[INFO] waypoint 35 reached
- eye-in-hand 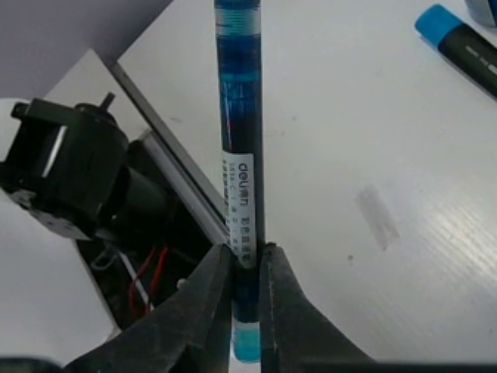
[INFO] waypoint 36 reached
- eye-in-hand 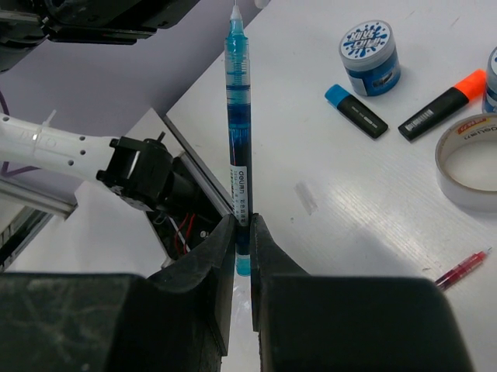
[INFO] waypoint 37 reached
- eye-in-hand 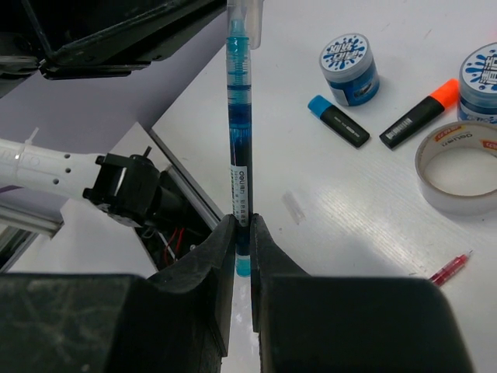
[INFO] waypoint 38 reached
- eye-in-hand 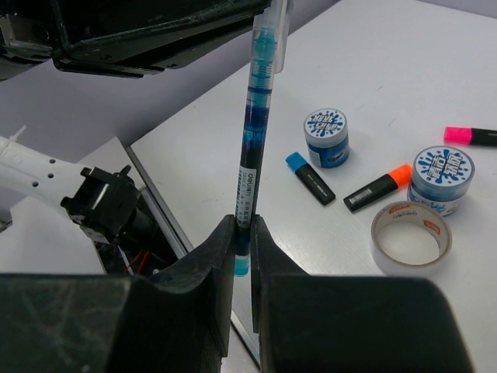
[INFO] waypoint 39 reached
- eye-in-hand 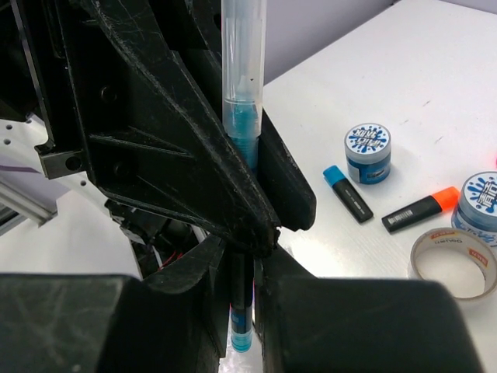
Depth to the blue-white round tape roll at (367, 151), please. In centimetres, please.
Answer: 42.1
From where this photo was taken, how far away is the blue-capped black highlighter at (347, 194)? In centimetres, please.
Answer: 45.4
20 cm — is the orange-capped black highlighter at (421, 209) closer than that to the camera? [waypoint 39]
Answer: no
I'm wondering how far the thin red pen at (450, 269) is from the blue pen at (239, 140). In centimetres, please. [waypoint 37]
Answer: 26.9
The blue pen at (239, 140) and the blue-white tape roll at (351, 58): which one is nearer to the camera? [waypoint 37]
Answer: blue pen
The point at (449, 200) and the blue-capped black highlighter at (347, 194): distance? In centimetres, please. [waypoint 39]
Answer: 13.3
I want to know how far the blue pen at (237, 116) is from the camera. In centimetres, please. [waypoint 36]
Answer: 12.2
